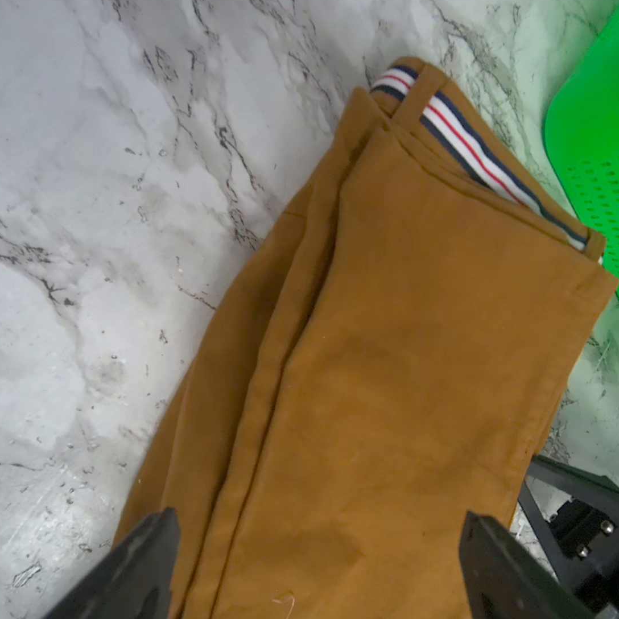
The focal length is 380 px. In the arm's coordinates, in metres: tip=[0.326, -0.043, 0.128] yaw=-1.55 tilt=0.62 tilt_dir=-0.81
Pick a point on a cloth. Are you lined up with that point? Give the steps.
Cloth: at (358, 418)
Going straight down, the gripper lands at: (219, 414)
Error right in the picture ≈ 0.070 m
Error up in the picture ≈ -0.008 m
Picture right, in the arm's axes = (cos(yaw), sin(yaw)) = (cos(-1.55), sin(-1.55)) = (0.021, -1.000)
Picture up, in the arm's axes = (-sin(yaw), cos(yaw)) = (1.000, 0.021)
Move = error right × picture right + error up × picture up = 0.070 × (0.021, -1.000) + (-0.008) × (1.000, 0.021) = (-0.007, -0.070) m
Target = tip + move = (0.326, -0.043) + (-0.007, -0.070) = (0.319, -0.113) m
Distance to move = √((-0.007)² + (-0.070)²) = 0.070 m
Lined up (within 0.02 m)? 0.070 ≥ 0.02, so no
